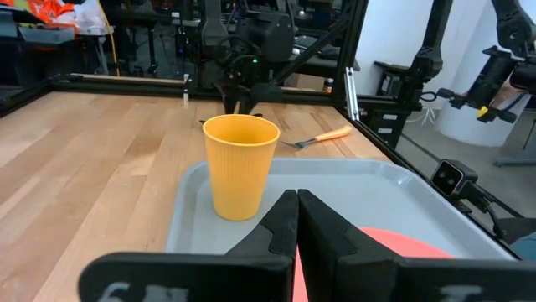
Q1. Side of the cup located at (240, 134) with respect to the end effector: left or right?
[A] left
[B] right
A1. A

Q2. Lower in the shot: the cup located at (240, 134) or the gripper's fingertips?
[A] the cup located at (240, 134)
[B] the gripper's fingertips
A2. B

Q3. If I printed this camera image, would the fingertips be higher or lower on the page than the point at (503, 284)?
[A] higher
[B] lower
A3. A

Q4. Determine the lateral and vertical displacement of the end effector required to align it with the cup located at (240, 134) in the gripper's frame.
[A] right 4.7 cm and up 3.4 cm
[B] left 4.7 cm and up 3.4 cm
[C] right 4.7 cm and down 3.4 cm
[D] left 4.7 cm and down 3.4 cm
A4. D

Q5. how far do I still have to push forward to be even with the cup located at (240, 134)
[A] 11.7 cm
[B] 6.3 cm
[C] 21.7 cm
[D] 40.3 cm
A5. C

